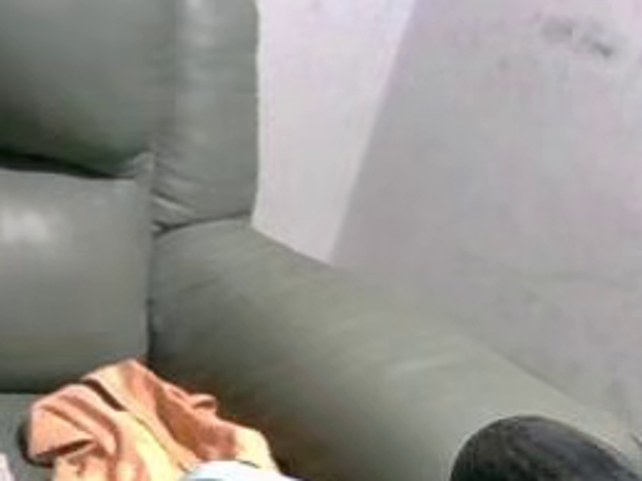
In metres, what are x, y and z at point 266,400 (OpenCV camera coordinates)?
(-0.052, 0.156, 0.986)

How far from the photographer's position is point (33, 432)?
87.4 centimetres

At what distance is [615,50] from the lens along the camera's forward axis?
1372mm

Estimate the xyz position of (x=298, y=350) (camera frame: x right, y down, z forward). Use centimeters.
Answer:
(-2.2, 10.8, 100.0)

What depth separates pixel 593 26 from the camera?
1.403m

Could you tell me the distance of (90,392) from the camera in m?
0.944

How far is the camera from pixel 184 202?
1197 millimetres

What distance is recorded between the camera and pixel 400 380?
37.32 inches

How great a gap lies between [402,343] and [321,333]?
0.079 metres

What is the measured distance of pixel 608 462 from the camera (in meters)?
0.089

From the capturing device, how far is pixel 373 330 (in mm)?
1015

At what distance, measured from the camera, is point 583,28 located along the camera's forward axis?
4.631 feet

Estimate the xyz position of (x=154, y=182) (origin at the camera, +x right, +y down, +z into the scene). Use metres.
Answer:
(-0.192, -0.068, 1.175)
